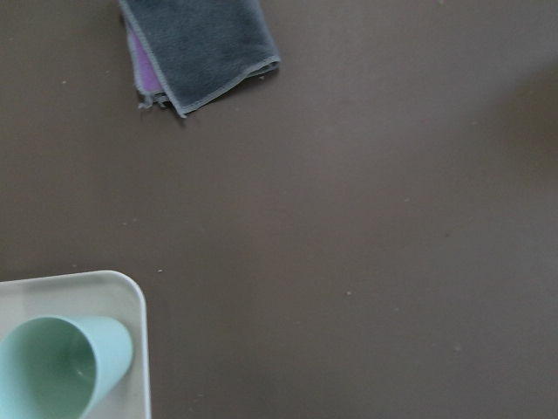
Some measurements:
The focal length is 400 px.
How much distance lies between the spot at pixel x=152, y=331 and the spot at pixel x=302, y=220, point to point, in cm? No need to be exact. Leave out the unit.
16
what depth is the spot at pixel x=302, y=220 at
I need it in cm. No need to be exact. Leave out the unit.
35
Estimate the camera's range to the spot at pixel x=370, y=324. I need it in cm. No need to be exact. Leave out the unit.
34
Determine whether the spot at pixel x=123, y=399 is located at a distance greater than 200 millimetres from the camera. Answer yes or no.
yes
